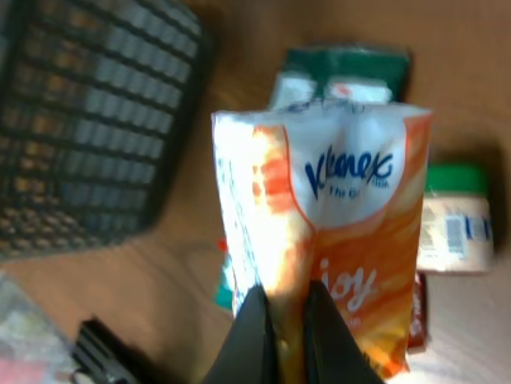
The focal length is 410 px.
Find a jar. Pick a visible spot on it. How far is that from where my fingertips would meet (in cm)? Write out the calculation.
Where the fingertips would meet: at (278, 316), depth ≈ 9.5 cm
Jar: at (454, 250), depth ≈ 30.9 cm
Ahead = object depth - fingertip depth = 30.9 - 9.5 = 21.4 cm
Right of the fingertips ≈ 13.3 cm
Down from the fingertips ≈ 2.9 cm
Straight-line distance = √(ahead² + right² + down²) = √(21.4² + 13.3² + 2.9²) = 25.4 cm
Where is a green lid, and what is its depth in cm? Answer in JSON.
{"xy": [454, 178], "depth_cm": 32.1}
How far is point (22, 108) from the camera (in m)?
0.380
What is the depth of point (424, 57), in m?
0.413
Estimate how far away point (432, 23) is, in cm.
41.4
